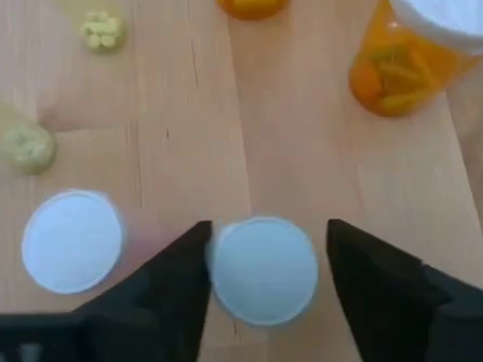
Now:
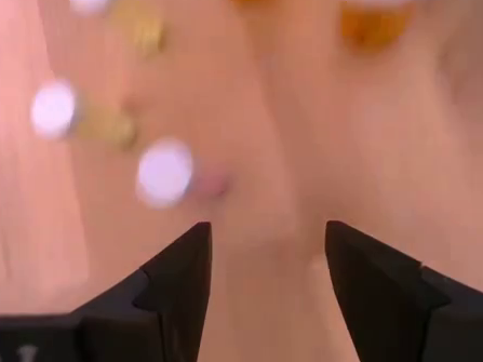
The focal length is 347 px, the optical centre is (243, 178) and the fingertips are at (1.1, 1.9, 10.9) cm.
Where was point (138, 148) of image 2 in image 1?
[51, 178]
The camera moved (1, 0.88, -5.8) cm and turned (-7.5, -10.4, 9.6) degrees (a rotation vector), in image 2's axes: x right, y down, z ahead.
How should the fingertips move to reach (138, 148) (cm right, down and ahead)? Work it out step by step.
In image 1: (51, 178)
Lens distortion: small, but the parallax is too slight for a reliable depth
Depth ≈ 22.7 cm
Right of the camera = (x - centre x) × depth / focal length = (138 - 243) × 22.7 / 347 = -6.9 cm
Down from the camera = (y - centre y) × depth / focal length = (148 - 178) × 22.7 / 347 = -2.0 cm
Offset = (right, down, depth) - fingertips = (-6.9, -2.0, 22.7) - (1.1, 1.9, 10.9) = (-8.0, -3.9, 11.8) cm
Would closing now pinch that exact spot? no
